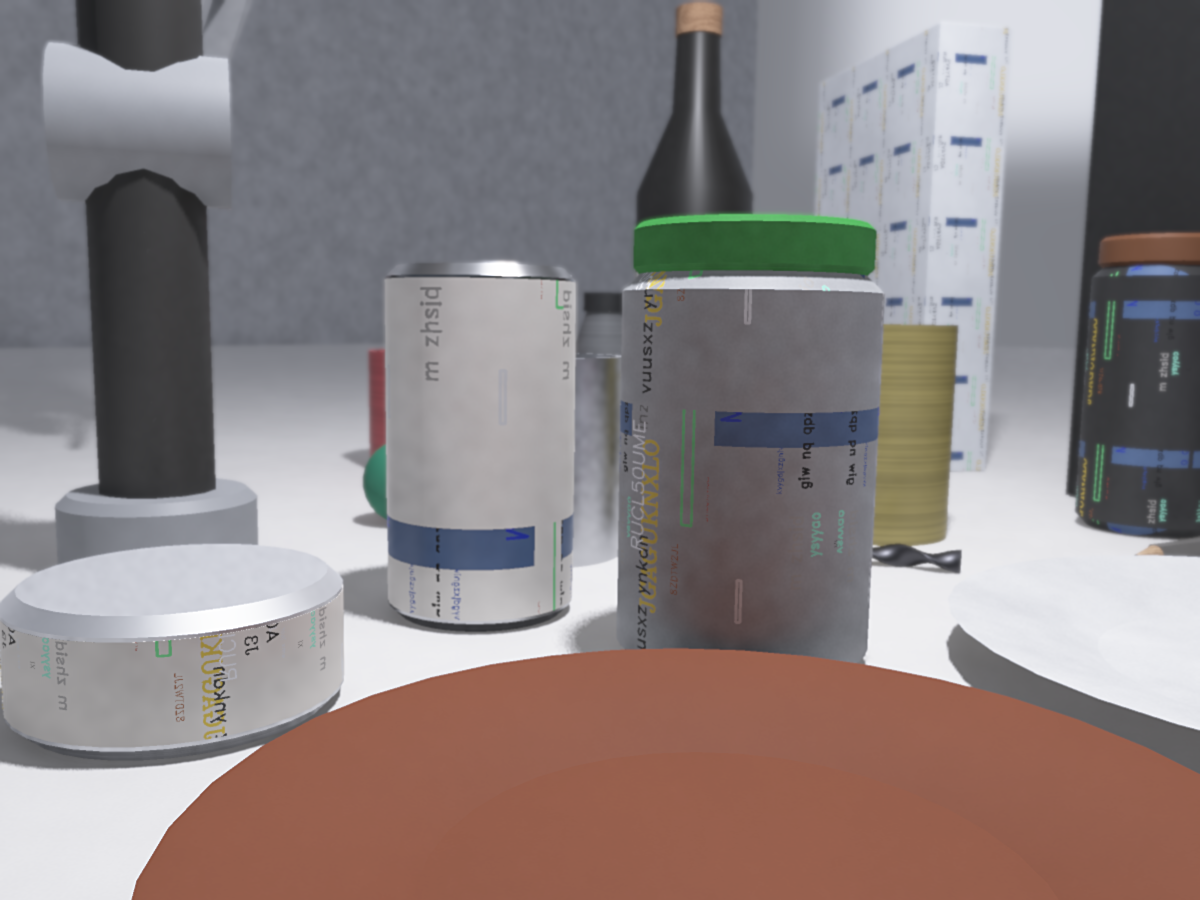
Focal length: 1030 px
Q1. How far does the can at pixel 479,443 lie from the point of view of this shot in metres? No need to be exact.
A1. 0.33 m

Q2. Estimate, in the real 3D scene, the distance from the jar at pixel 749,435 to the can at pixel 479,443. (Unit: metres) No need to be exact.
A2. 0.10 m

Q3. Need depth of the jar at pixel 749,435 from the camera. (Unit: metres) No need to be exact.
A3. 0.28 m

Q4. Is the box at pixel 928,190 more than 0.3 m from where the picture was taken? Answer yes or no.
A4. yes

